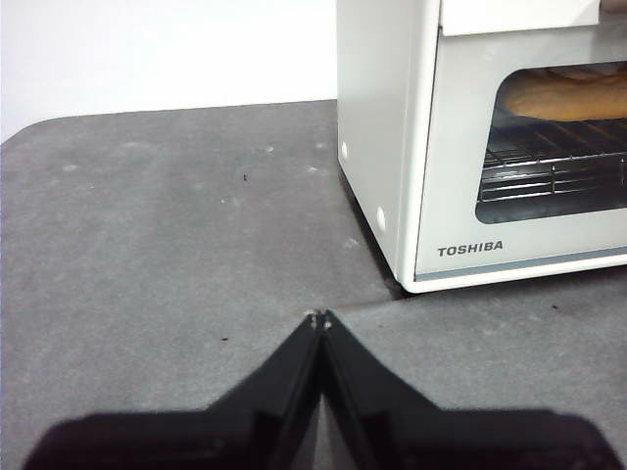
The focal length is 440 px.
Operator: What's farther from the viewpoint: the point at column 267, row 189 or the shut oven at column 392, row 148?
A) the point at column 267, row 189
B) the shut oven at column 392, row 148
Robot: A)
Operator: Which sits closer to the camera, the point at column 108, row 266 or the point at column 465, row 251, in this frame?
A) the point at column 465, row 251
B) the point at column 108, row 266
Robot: A)
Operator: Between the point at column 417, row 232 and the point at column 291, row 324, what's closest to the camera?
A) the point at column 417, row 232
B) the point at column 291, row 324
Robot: A)
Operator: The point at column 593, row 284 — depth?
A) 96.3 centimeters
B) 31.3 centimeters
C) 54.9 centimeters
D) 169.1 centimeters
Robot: B)
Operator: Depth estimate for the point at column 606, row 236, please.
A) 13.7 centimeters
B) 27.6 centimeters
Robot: B)
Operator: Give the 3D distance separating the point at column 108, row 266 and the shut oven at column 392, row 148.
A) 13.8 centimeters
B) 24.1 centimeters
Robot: B)
